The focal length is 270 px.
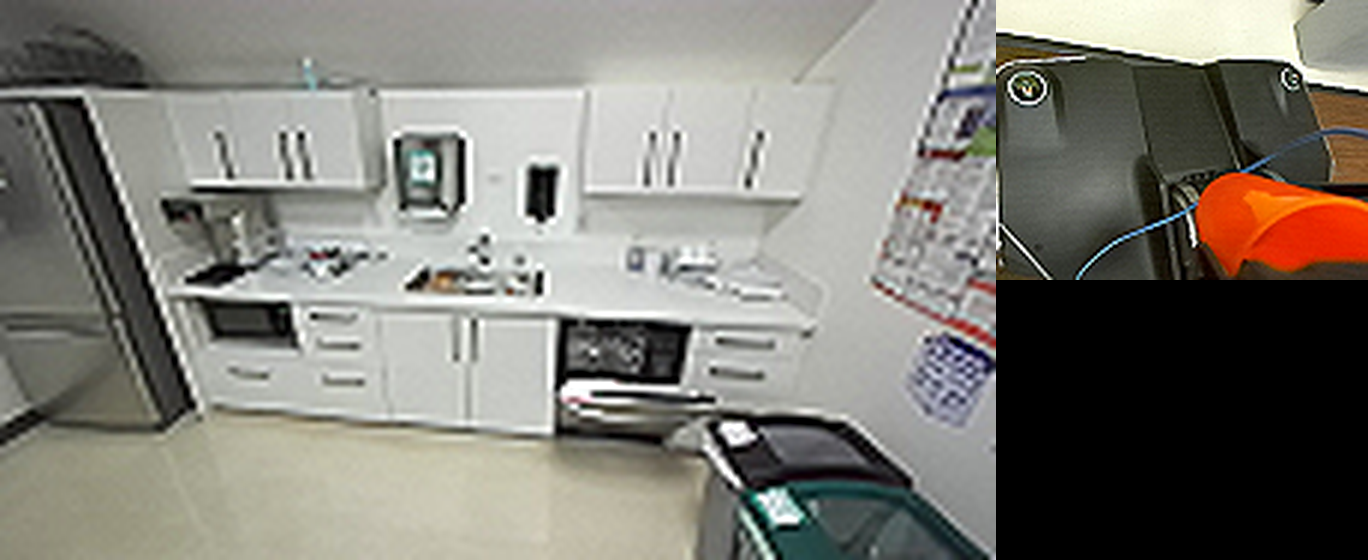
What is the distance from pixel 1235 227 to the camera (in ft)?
0.440

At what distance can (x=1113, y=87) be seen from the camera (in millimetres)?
459

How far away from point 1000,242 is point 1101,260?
0.134 meters

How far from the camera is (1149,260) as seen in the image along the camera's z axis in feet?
1.263

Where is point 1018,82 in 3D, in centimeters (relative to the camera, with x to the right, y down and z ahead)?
(-24.7, -8.8, 39.3)

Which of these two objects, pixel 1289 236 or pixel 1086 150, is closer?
pixel 1289 236

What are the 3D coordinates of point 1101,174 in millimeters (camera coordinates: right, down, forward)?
(-124, 53, 408)

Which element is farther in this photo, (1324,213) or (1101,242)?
(1101,242)

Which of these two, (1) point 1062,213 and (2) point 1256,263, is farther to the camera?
(1) point 1062,213

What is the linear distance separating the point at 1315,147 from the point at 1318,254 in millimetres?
504

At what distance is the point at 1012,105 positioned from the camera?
38.7cm

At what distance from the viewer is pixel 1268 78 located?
611 mm

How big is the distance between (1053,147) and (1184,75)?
1.011 ft

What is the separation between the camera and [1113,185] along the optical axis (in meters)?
0.408

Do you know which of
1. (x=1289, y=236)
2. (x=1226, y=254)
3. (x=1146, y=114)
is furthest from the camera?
(x=1146, y=114)

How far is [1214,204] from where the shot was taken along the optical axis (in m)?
0.166

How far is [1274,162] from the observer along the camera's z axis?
1.805 feet

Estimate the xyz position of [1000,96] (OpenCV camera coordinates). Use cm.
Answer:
(-26.9, -6.4, 38.4)

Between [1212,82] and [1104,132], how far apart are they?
0.271 meters

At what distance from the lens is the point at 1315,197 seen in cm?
12.8

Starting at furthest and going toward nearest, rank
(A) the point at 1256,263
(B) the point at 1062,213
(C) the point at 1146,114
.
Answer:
(C) the point at 1146,114 → (B) the point at 1062,213 → (A) the point at 1256,263

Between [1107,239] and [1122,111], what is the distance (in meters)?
0.203

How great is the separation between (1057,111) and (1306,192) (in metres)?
0.380
